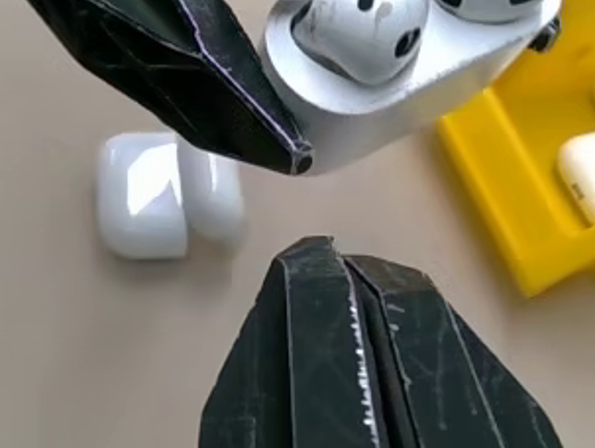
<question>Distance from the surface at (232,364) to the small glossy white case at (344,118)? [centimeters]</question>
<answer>Somewhere around 5.4 centimeters.</answer>
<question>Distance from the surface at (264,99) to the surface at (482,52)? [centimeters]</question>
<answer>Somewhere around 3.7 centimeters.</answer>
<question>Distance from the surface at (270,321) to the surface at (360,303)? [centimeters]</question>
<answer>Somewhere around 0.9 centimeters.</answer>
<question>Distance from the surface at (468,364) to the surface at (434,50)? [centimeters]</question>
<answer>Somewhere around 6.7 centimeters.</answer>
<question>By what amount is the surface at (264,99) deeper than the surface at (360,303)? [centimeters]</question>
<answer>Depth difference is 3.9 centimeters.</answer>
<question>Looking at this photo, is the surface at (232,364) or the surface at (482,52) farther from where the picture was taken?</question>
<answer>The more distant is the surface at (482,52).</answer>
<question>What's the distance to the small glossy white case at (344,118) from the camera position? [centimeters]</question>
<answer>11.6 centimeters, roughly.</answer>
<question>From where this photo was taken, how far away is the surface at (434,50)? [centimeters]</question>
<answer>The depth is 12.3 centimeters.</answer>
